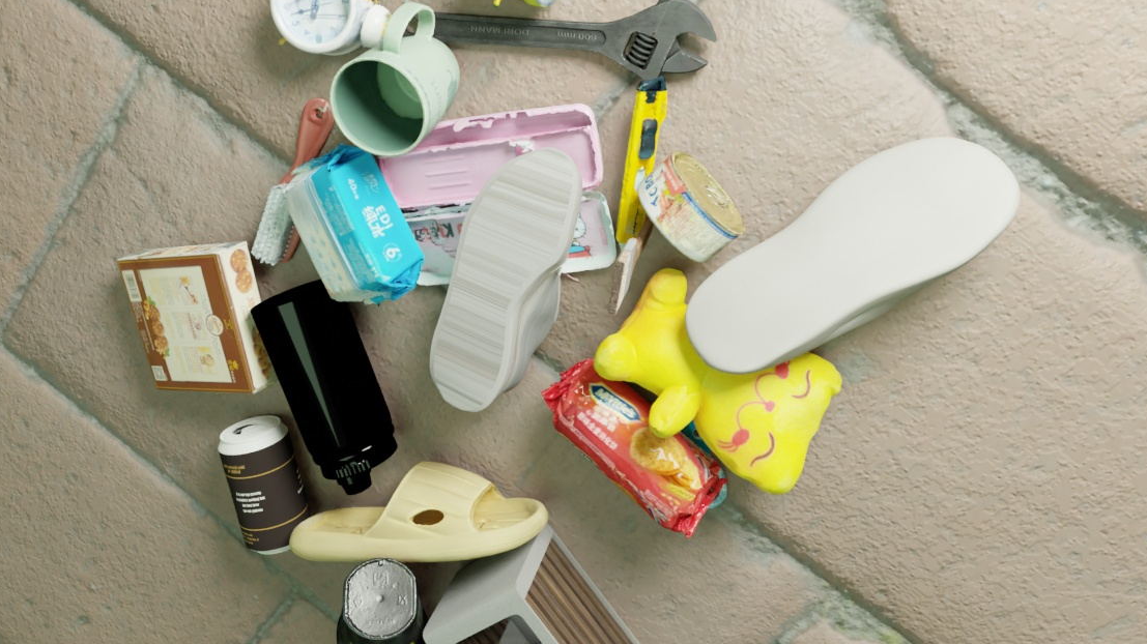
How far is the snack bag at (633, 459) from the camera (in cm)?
84.3
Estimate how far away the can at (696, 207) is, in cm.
76.7
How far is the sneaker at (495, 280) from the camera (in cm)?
81.8
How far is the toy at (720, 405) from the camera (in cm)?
80.1
